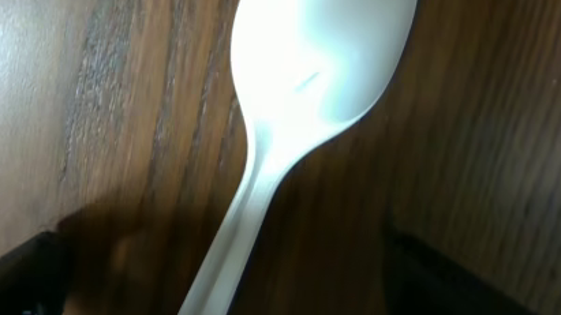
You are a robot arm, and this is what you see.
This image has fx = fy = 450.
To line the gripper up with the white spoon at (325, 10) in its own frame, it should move 23 mm to the right and 48 mm up.
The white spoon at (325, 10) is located 57 mm from the end effector's fingertips.
